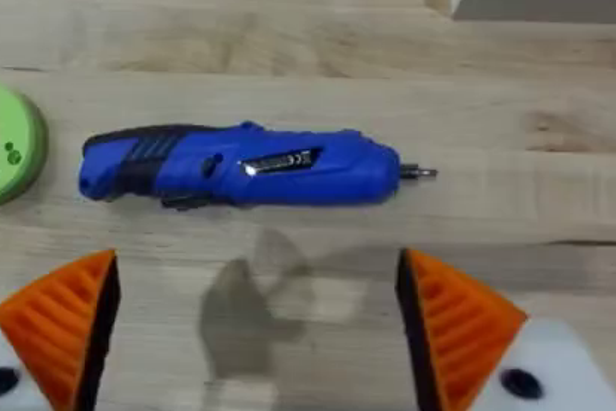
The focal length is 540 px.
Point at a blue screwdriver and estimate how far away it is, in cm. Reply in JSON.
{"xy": [240, 167], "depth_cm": 33.1}
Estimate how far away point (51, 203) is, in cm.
38.5
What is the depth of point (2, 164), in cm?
37.0
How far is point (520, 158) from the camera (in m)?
0.355
